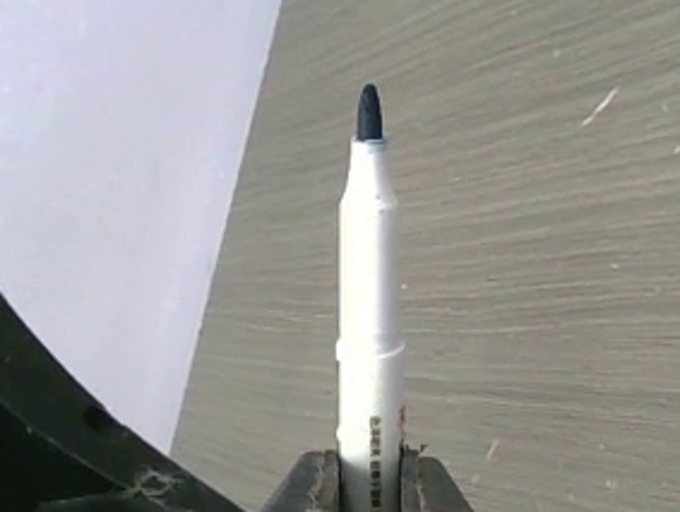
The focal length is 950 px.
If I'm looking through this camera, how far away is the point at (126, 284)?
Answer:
approximately 82.5 cm
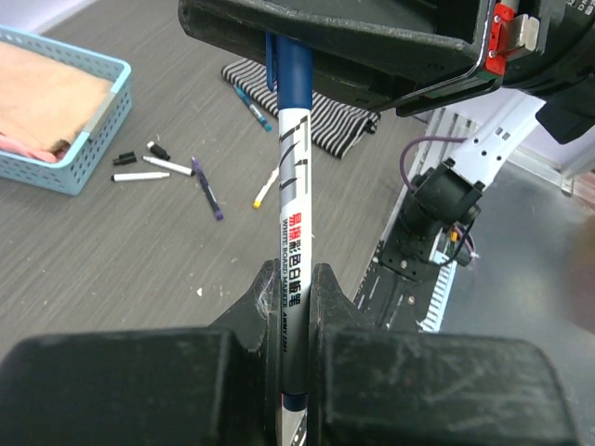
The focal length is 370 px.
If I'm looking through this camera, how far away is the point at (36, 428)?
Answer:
approximately 3.4 cm
